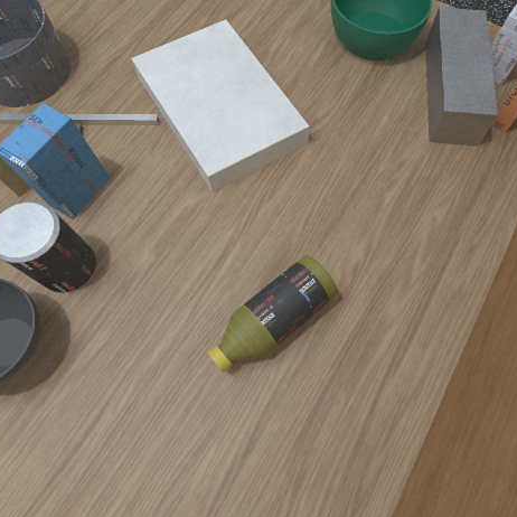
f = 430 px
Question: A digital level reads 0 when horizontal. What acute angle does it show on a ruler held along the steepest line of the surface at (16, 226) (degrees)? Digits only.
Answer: 0

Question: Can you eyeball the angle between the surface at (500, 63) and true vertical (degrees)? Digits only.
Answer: 0

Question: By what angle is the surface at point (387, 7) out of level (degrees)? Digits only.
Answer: 58

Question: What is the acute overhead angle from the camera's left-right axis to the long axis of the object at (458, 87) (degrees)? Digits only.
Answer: 83

